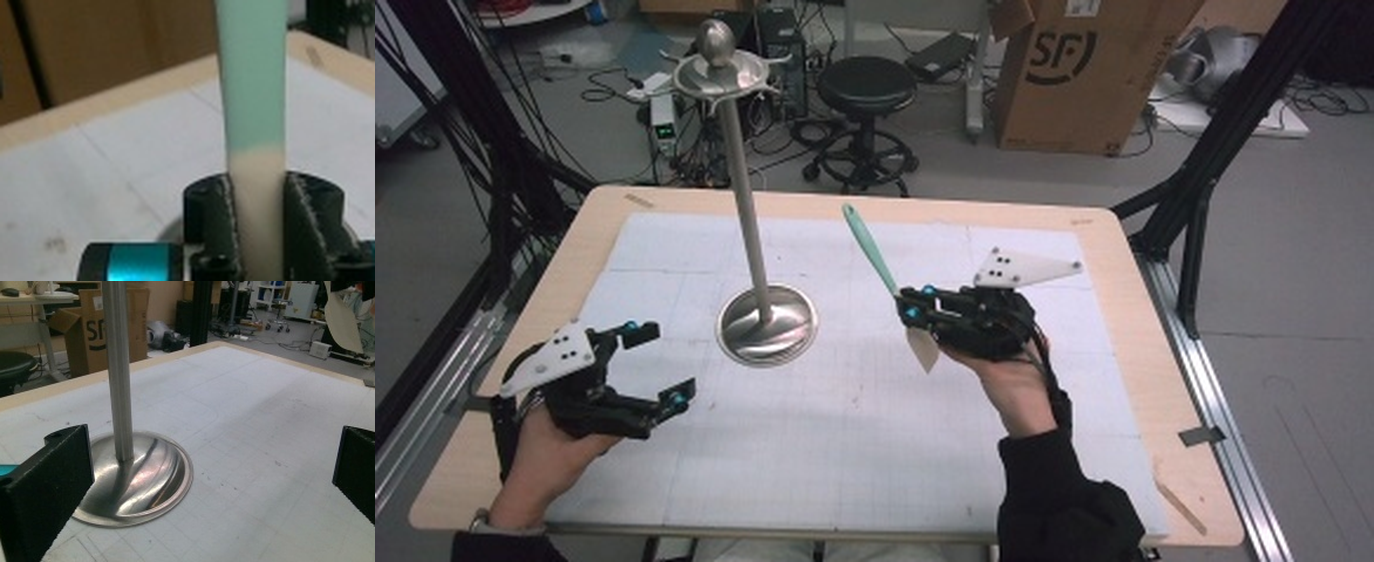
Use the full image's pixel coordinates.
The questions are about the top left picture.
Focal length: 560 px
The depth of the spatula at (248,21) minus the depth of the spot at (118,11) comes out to -188.6 centimetres.
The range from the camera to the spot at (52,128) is 62.3 centimetres.
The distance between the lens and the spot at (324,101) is 56.2 centimetres.
